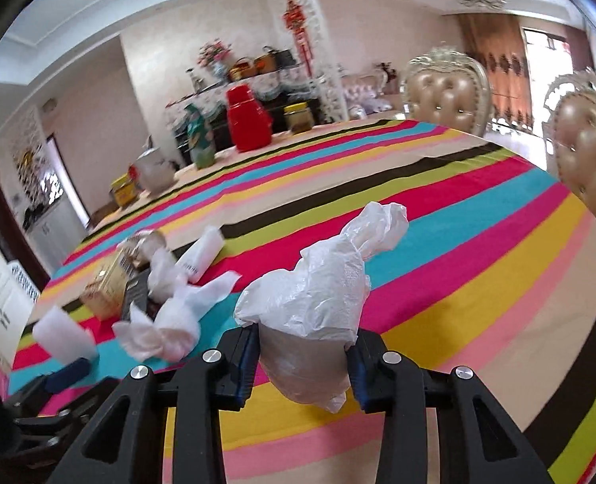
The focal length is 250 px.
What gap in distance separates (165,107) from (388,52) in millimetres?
3191

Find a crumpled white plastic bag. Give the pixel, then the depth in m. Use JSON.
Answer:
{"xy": [319, 290], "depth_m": 0.090}

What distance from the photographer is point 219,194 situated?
493 mm

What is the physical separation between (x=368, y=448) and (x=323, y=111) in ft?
9.118

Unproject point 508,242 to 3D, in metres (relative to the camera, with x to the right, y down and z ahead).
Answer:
(0.226, -0.002, 0.191)

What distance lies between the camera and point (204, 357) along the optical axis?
73 millimetres

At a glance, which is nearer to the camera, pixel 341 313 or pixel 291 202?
pixel 341 313

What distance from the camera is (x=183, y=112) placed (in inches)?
77.68

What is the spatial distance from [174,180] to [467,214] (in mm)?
846

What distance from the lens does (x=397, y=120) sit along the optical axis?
0.714 metres

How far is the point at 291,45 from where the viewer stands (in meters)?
2.107

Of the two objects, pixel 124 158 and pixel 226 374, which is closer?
pixel 226 374

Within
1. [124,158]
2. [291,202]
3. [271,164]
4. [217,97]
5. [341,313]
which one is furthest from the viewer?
[124,158]

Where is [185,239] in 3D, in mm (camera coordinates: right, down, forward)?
(-183, -6, 370)

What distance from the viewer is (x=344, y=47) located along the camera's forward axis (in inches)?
99.51

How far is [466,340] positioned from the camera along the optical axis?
5.30 inches

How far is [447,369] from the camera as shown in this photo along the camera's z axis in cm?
12.4

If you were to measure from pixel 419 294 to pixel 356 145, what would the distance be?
0.471m
